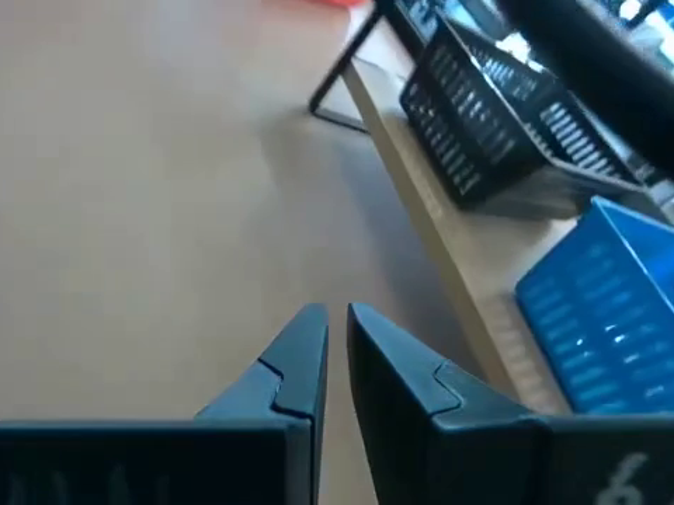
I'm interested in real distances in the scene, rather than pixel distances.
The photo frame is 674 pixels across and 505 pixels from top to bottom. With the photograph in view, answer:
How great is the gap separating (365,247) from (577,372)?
120mm

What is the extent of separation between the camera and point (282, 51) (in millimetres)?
337

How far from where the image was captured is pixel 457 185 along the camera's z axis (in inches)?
9.96

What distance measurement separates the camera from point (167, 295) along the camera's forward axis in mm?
172

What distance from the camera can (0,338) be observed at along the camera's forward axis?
0.426 ft

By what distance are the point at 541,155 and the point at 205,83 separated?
0.596 feet

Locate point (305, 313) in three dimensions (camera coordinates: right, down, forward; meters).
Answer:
(-0.007, 0.013, 0.098)

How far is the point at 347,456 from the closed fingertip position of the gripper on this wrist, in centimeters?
9.3

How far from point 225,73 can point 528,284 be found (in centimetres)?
20.9

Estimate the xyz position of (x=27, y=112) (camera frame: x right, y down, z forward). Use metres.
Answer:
(-0.125, -0.057, 0.177)

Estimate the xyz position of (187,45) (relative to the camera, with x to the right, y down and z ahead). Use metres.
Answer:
(-0.089, -0.124, 0.268)

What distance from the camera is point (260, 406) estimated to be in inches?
2.38

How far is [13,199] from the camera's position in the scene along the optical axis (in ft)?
0.507

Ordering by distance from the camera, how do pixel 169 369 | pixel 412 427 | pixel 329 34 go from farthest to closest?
pixel 329 34 → pixel 169 369 → pixel 412 427

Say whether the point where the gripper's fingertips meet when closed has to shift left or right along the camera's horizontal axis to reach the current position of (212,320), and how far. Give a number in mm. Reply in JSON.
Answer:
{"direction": "left", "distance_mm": 52}

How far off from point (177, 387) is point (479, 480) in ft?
0.423

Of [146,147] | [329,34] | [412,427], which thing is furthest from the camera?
[329,34]

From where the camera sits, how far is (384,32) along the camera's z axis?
499 mm

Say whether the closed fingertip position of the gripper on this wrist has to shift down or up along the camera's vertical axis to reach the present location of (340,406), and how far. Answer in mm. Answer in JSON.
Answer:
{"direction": "down", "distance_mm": 45}

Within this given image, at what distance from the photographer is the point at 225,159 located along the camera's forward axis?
234 millimetres

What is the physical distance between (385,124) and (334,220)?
0.062 metres

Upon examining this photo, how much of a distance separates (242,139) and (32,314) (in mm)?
146

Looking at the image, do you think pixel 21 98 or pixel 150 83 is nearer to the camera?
pixel 21 98

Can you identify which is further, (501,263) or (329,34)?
(329,34)

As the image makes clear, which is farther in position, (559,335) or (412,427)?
(559,335)

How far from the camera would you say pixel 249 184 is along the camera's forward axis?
0.771 feet

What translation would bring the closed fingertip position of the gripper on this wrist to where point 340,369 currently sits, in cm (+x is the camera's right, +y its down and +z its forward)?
(-0.2, 3.3, 9.4)
